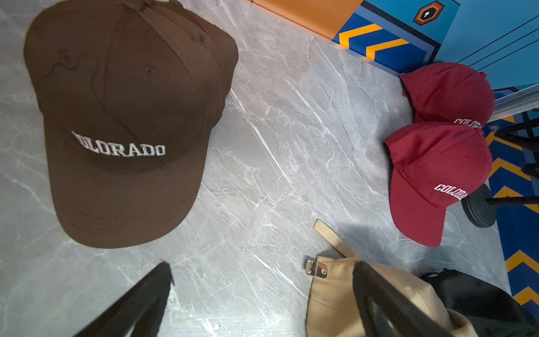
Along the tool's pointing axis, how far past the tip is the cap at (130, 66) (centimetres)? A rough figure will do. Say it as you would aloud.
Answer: ten centimetres
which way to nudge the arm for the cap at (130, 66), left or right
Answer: left
